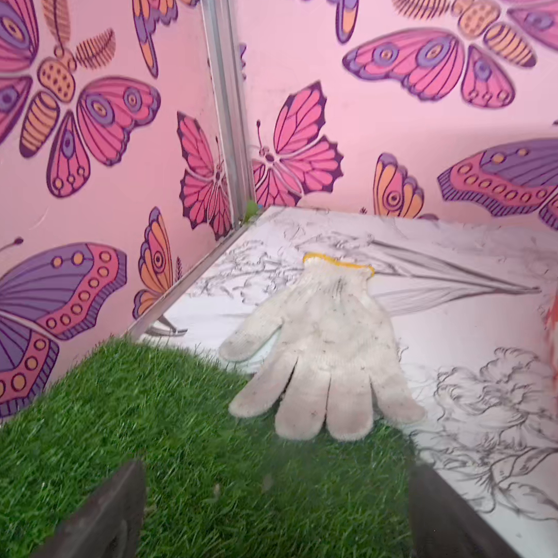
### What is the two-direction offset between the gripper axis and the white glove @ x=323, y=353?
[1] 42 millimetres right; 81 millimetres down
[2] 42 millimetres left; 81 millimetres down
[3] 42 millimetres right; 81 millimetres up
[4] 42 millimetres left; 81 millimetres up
[1] 42 millimetres right; 81 millimetres down

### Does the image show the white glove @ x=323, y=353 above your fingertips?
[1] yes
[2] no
[1] yes

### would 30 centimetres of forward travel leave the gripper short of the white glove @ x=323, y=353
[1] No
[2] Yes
[1] No

